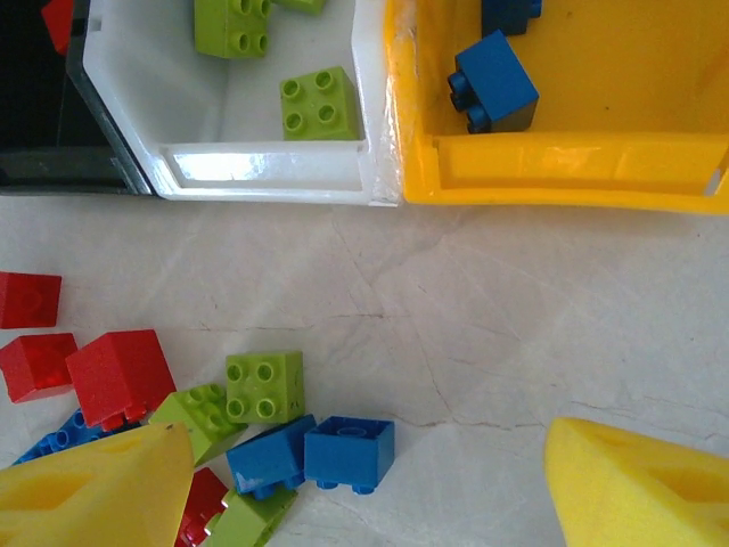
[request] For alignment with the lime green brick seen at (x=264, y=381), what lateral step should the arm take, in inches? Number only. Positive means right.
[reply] -2
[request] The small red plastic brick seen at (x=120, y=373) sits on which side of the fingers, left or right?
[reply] left
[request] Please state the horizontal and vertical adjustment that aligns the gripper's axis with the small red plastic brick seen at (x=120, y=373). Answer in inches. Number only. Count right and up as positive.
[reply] [-5, -3]
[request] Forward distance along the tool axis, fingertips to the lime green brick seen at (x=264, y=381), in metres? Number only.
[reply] 0.09
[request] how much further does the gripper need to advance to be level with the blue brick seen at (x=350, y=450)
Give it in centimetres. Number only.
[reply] 6
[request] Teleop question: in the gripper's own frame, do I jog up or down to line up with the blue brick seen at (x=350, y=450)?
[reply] down
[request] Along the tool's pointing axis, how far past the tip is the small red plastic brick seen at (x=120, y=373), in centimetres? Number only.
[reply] 11
